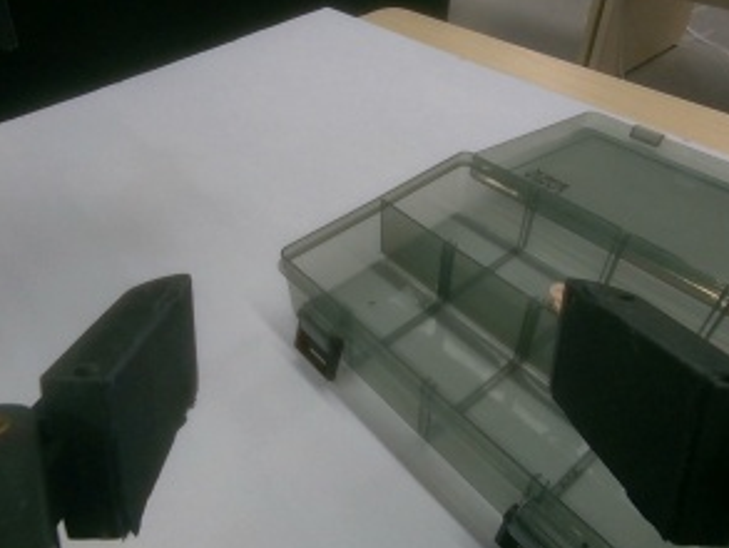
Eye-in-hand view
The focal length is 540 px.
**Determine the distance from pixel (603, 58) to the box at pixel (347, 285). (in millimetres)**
1723

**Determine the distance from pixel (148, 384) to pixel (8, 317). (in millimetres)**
267

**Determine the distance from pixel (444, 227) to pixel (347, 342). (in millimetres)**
120

